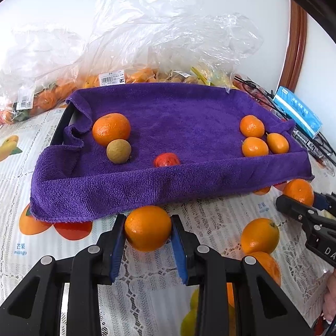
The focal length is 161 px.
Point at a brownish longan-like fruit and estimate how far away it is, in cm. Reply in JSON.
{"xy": [118, 151], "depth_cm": 14.8}
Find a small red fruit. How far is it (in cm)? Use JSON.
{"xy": [166, 159], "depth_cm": 13.7}
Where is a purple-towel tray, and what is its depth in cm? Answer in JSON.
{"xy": [109, 188], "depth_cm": 10.8}
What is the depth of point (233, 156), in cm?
17.7
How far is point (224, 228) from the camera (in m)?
0.124
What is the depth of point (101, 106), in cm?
23.7
